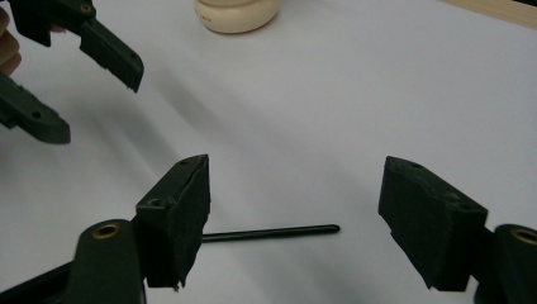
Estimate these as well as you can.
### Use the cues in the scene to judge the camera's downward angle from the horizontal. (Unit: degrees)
54

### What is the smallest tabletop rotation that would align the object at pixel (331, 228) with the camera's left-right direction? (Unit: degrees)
2

